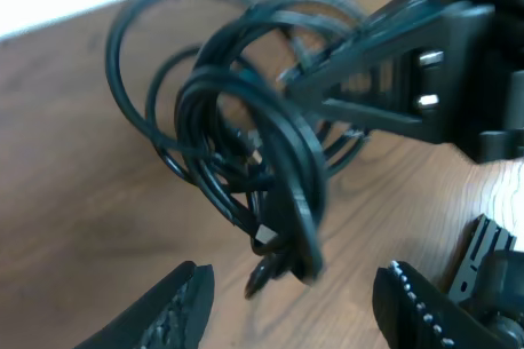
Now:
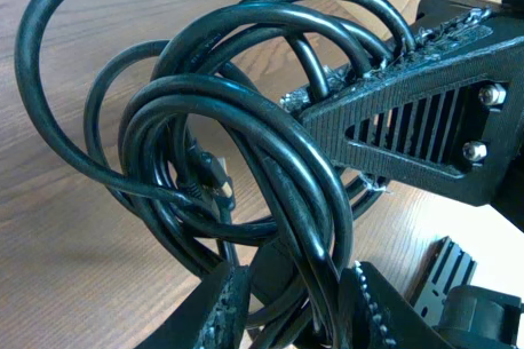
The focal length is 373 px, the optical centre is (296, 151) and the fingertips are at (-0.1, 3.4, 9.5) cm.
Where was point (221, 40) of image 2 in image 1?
[234, 40]
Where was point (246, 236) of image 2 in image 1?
[259, 183]
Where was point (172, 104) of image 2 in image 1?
[206, 87]
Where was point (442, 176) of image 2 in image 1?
[403, 122]
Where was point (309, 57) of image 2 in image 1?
[298, 44]
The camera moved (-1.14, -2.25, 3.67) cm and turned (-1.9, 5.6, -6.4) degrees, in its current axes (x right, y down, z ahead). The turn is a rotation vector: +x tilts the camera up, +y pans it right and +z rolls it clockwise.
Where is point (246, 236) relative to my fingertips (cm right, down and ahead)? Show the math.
Same point in image 1: (259, 183)
Lens distortion: small
Corrected for the turn = (259, 183) rotated by (1.9, -5.6, 6.4) degrees = (219, 165)
Disparity in y = 165 - 236 = -71 px
Pixels from centre = 165 - 151 = 14 px
Depth = (focal length · move down - pixels from centre · move ahead) / disparity = (373 · (-2.25) - 14 · 3.67) / (-71) = (-839.25 - 51.38) / (-71) = -890.63 / (-71) = 12.5 cm
Right of the camera = (x - centre x) · depth / focal length = (246 - 296) · 12.5 / 373 = -1.7 cm
Down from the camera = (y - centre y) · depth / focal length = (236 - 151) · 12.5 / 373 = 2.8 cm
From the fingertips = (right, down, depth) - fingertips = (-1.7, 2.8, 12.5) - (-0.1, 3.4, 9.5) = (-1.6, -0.6, 3.0) cm
Between the fingers? no
